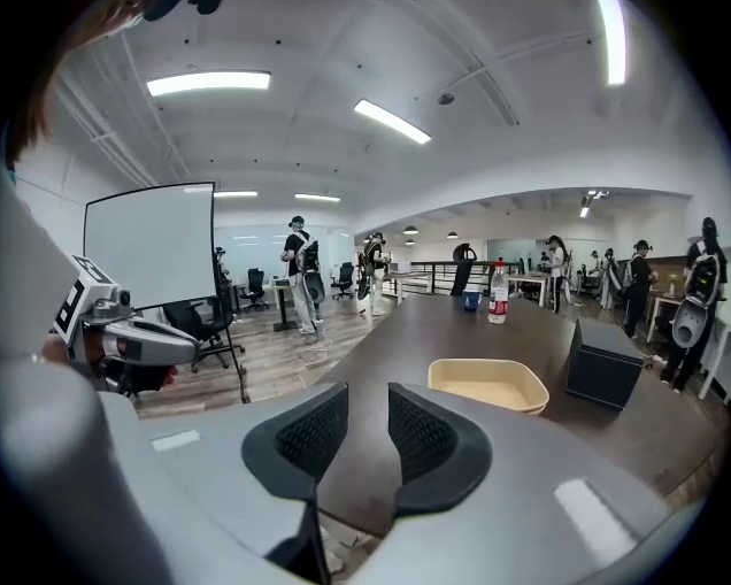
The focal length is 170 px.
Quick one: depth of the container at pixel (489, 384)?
The camera is 251 mm from the container at pixel (489, 384).
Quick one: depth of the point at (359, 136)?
The camera is 2893 mm from the point at (359, 136).
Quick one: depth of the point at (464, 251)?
The camera is 1332 mm from the point at (464, 251).
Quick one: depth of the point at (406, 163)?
The camera is 3700 mm from the point at (406, 163).
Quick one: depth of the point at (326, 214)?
The camera is 5334 mm from the point at (326, 214).
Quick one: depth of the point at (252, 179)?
The camera is 3730 mm from the point at (252, 179).
